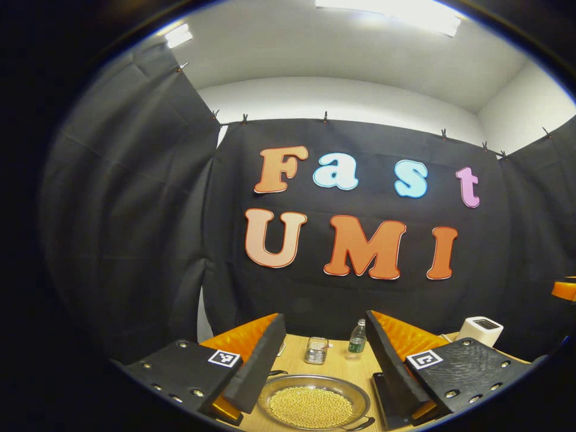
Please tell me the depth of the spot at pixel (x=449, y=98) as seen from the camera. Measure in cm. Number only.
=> 100.1
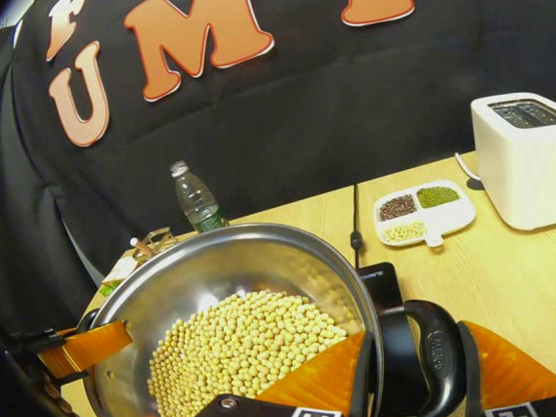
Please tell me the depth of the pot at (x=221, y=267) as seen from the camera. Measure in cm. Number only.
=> 29.9
